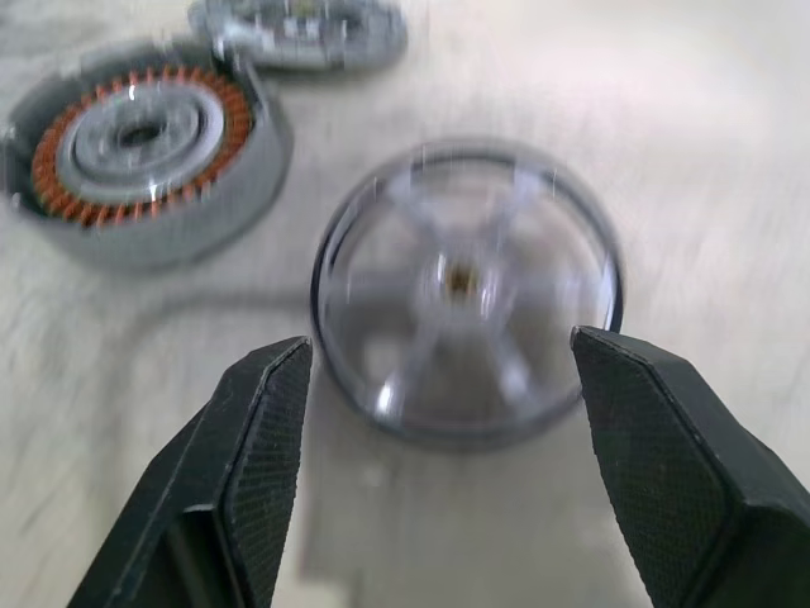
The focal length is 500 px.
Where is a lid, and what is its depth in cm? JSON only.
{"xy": [462, 262], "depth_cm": 14.6}
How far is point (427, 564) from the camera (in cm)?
11.7
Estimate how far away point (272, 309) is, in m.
0.155
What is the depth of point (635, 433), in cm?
7.7
